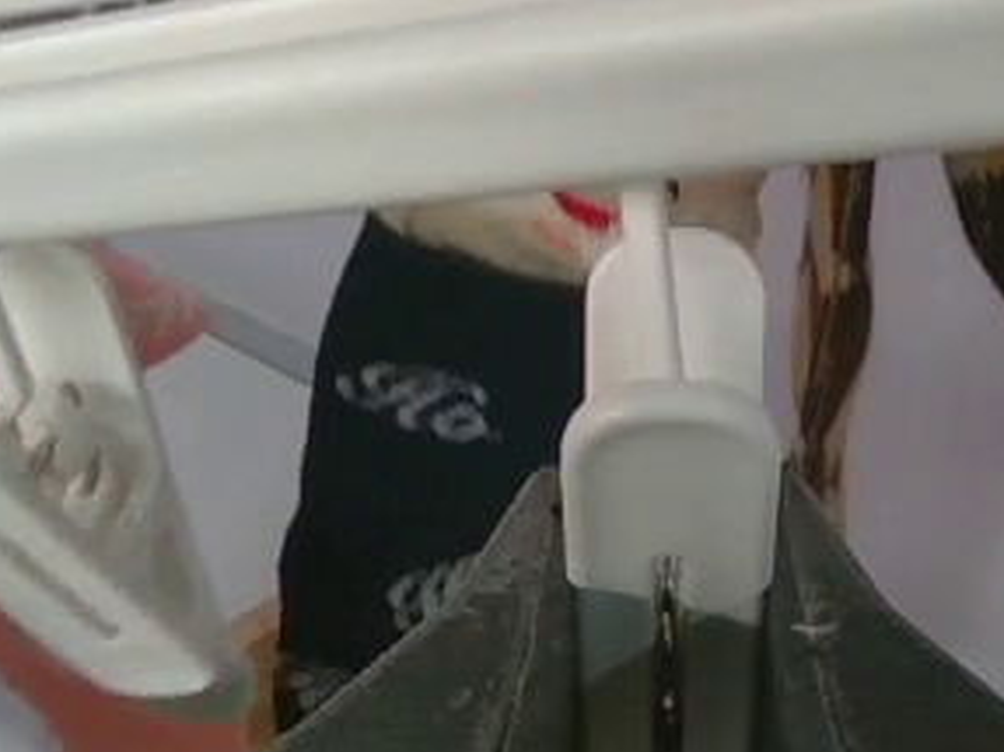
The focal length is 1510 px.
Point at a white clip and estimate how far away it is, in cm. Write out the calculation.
Location: (669, 508)
Opposite edges: (564, 519), (774, 519)
Apparent span = 774 − 564 = 210 px
Real span ≈ 1.6 cm
Depth = focal length × real span ÷ apparent span = 1510 × 1.6 ÷ 210 = 11.5 cm
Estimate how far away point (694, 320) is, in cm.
12.3
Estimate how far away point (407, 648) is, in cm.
9.9
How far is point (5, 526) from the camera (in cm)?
17.4
